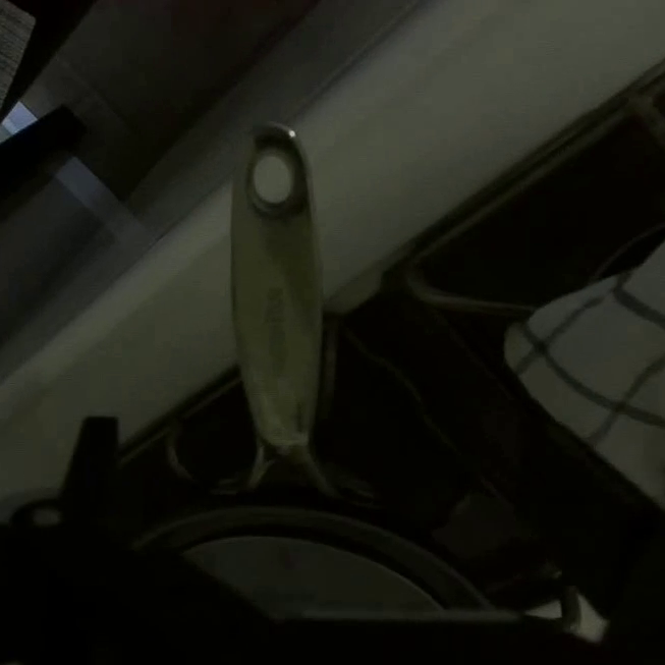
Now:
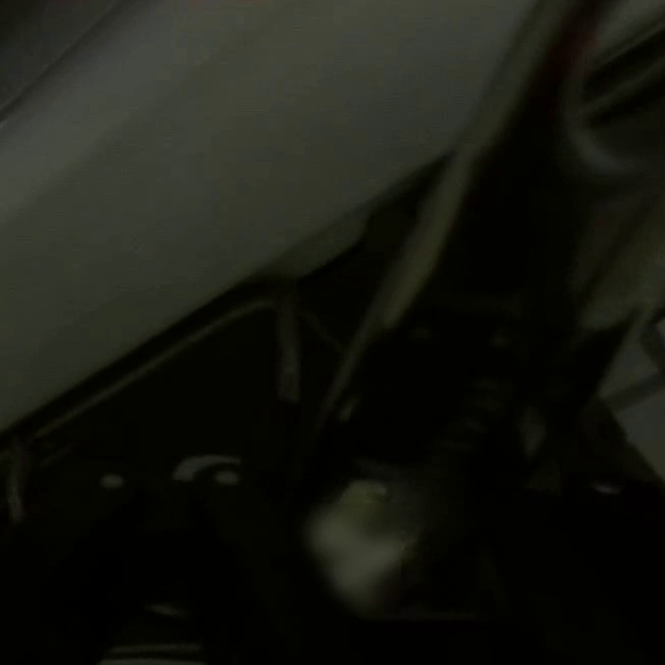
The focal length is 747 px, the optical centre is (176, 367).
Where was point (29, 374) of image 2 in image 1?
[181, 373]
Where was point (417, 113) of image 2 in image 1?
[395, 214]
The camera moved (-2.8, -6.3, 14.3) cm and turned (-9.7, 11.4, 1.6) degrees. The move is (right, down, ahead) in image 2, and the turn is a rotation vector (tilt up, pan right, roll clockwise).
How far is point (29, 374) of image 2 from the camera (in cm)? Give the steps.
In image 1: (181, 373)
Lens distortion: small
Without the rotation = (181, 373) rotated by (9.7, -11.4, -1.6) degrees = (28, 246)
Shift in y = 246 − 374 = -128 px
Pixels from centre = 246 − 367 = -121 px
Depth = (focal length × move down − pixels from centre × move ahead) / shift = (747 × (-6.3) − (-121) × 14.3) / (-128) = (-4706.1 − (-1730.3)) / (-128) = -2975.8 / (-128) = 23.2 cm
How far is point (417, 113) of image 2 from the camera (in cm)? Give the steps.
In image 1: (395, 214)
Lens distortion: small
Without the rotation = (395, 214) rotated by (9.7, -11.4, -1.6) degrees = (241, 80)
Shift in x = 241 − 417 = -176 px
Pixels from centre = 241 − 176 = 65 px
Depth = (focal length × move right − pixels from centre × move ahead) / shift = (747 × (-2.8) − 65 × 14.3) / (-176) = (-2091.6 − 929.5) / (-176) = -3021.1 / (-176) = 17.2 cm
